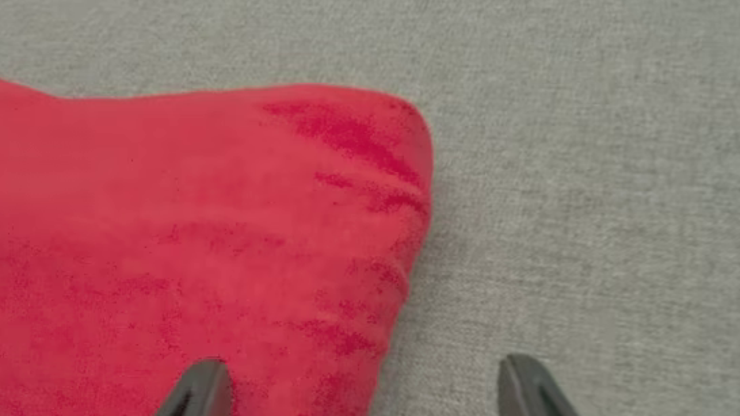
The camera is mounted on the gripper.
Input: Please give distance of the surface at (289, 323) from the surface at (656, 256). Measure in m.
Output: 0.086 meters or so.
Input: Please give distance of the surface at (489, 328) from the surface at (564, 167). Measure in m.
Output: 0.053 meters or so.
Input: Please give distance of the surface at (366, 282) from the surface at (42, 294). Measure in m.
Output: 0.062 meters or so.
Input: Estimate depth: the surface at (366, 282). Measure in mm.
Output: Close to 123 millimeters.
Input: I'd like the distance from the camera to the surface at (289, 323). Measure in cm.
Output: Roughly 11.5 centimeters.
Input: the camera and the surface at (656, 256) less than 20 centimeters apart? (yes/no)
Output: yes
